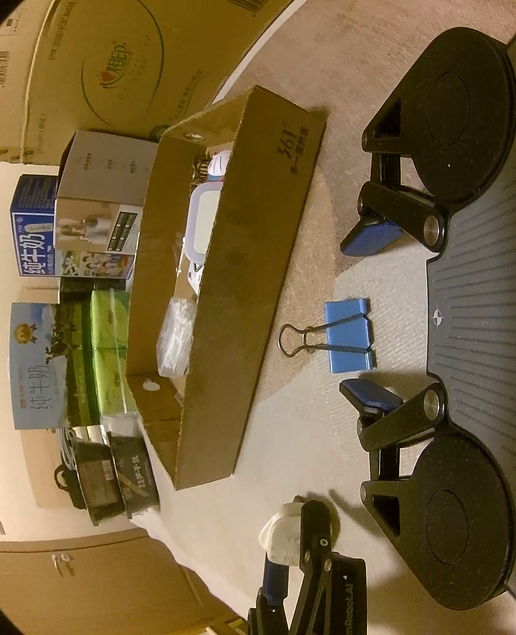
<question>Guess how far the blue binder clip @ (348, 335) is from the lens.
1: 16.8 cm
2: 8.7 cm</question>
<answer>1</answer>
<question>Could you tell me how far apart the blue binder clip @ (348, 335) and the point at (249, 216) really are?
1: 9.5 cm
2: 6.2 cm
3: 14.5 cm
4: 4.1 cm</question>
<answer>1</answer>
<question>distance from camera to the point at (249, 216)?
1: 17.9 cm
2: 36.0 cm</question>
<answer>1</answer>
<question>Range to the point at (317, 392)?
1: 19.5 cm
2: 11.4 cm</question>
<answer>1</answer>
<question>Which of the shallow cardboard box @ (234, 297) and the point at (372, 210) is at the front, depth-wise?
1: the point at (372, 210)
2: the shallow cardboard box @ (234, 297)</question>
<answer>1</answer>
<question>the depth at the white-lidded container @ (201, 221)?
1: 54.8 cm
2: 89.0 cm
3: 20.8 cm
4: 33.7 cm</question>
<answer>3</answer>
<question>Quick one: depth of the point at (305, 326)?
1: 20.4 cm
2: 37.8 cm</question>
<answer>1</answer>
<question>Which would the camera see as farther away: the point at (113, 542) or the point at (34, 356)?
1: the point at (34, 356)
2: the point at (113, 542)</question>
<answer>2</answer>
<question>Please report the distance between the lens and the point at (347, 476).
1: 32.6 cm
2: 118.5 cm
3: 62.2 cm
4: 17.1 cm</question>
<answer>4</answer>
